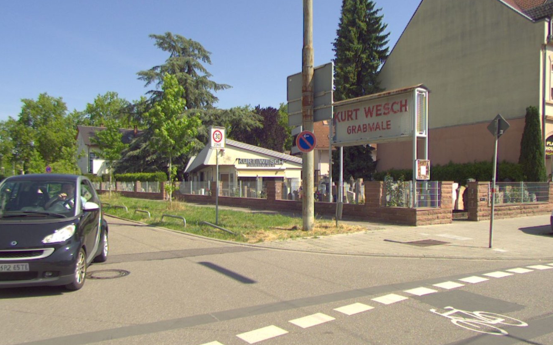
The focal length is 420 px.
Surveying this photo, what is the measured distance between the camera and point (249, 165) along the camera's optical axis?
28.6 meters

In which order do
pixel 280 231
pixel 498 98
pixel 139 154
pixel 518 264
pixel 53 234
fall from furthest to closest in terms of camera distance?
pixel 139 154
pixel 498 98
pixel 280 231
pixel 518 264
pixel 53 234

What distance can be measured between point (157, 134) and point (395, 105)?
395 inches

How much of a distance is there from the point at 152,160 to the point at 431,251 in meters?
57.3

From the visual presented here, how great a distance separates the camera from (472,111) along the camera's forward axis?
1118 inches

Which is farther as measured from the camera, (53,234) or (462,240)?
(462,240)

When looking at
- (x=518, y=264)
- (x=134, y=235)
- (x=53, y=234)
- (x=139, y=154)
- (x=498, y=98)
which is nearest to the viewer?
(x=53, y=234)

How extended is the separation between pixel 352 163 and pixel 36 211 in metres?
30.1

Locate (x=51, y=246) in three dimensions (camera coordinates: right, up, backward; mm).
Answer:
(-2895, -913, -5166)

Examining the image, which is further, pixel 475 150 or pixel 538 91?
pixel 475 150

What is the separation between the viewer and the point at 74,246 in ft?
17.1

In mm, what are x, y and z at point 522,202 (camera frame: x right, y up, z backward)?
(9790, -1178, -17408)

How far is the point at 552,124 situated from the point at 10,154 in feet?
269

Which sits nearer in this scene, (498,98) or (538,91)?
(538,91)

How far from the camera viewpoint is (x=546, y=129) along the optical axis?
24948 millimetres

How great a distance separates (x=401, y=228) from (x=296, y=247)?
15.6 feet

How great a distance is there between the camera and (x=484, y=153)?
1088 inches

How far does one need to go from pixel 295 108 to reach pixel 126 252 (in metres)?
6.76

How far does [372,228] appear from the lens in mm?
12561

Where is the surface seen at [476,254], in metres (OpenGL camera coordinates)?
(4.04, -1.62, -8.73)

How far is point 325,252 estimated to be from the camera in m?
8.82

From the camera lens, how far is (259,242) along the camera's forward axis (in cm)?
983

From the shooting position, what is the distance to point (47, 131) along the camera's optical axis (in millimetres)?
74402
